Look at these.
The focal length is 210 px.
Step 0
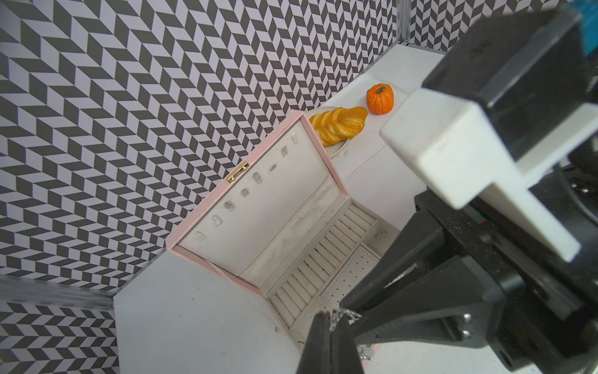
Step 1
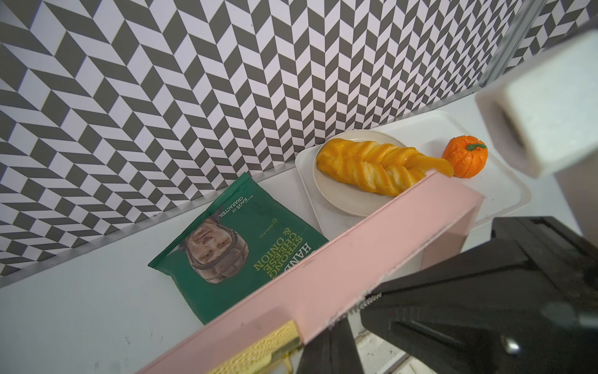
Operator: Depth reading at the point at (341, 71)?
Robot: 358 millimetres.
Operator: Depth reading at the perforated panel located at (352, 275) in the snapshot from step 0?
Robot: It's about 354 millimetres away.
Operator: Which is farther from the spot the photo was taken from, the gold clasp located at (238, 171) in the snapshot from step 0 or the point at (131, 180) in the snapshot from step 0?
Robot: The point at (131, 180) in the snapshot from step 0 is the farther one.
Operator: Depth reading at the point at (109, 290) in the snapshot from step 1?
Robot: I'd estimate 317 millimetres.
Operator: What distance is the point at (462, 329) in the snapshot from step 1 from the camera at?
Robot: Around 109 millimetres.
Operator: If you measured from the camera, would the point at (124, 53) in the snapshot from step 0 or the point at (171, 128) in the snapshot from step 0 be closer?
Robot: The point at (124, 53) in the snapshot from step 0 is in front.
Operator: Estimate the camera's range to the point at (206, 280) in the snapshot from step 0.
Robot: Approximately 491 millimetres.
